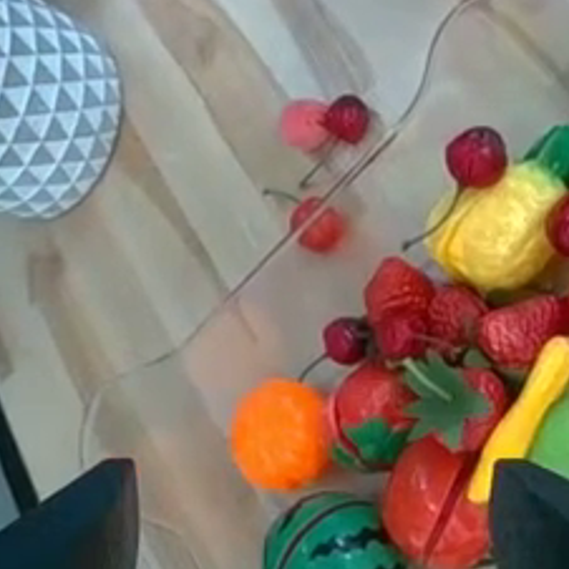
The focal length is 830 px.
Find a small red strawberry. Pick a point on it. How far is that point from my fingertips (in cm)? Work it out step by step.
Where the fingertips would meet: at (337, 497), depth ≈ 10.9 cm
Small red strawberry: at (522, 323), depth ≈ 30.1 cm
Ahead = object depth - fingertip depth = 30.1 - 10.9 = 19.2 cm
Right of the fingertips ≈ 8.6 cm
Down from the fingertips ≈ -3.1 cm
Distance = √(ahead² + right² + down²) = √(19.2² + 8.6² + (-3.1)²) = 21.3 cm
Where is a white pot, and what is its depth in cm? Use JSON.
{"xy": [1, 152], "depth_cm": 45.0}
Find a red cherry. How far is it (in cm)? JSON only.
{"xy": [348, 333], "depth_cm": 36.7}
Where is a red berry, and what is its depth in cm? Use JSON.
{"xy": [477, 152], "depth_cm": 30.8}
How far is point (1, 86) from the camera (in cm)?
43.0
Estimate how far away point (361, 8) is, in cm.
41.1
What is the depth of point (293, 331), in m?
0.414
